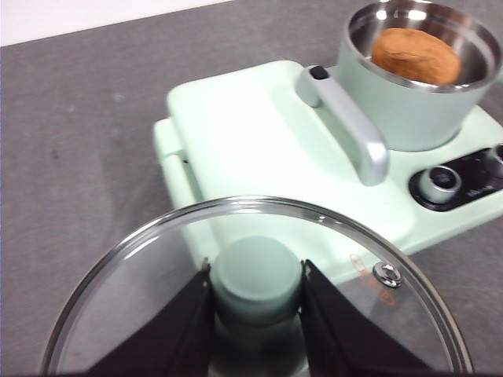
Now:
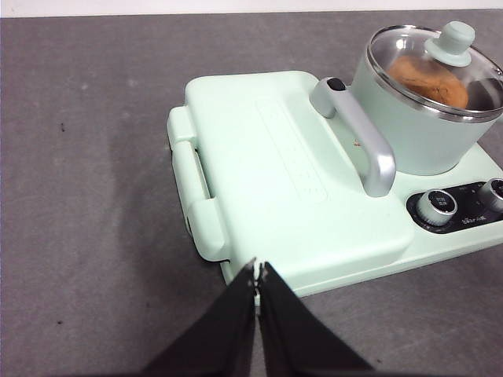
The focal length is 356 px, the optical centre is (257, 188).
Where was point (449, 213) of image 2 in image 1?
[453, 189]
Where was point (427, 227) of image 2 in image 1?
[432, 206]
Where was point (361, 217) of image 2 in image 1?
[358, 209]
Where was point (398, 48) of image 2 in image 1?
[380, 19]
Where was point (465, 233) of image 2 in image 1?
[473, 206]
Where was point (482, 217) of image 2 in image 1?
[489, 187]
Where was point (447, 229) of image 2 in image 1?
[453, 205]
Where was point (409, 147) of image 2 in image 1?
[403, 125]
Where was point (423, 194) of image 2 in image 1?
[423, 172]
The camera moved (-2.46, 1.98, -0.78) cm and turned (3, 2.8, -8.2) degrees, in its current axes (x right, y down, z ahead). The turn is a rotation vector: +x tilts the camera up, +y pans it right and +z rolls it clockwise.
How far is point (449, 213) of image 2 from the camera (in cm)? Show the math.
Same point in image 1: (453, 189)
Lens distortion: small
With the camera's turn undone = (453, 189) rotated by (-3, -2.8, 8.2) degrees = (428, 233)
Parallax in x = 428 − 449 = -21 px
Pixels from centre = 428 − 257 = 171 px
Depth = (focal length × move right − pixels from centre × move ahead) / parallax = (356 × (-2.46) − 171 × (-0.78)) / (-21) = (-875.76 − (-133.38)) / (-21) = -742.38 / (-21) = 35.4 cm
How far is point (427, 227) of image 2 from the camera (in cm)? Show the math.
Same point in image 1: (432, 206)
Lens distortion: small
With the camera's turn undone = (432, 206) rotated by (-3, -2.8, 8.2) degrees = (406, 247)
Parallax in x = 406 − 427 = -21 px
Pixels from centre = 406 − 257 = 149 px
Depth = (focal length × move right − pixels from centre × move ahead) / parallax = (356 × (-2.46) − 149 × (-0.78)) / (-21) = (-875.76 − (-116.22)) / (-21) = -759.54 / (-21) = 36.2 cm
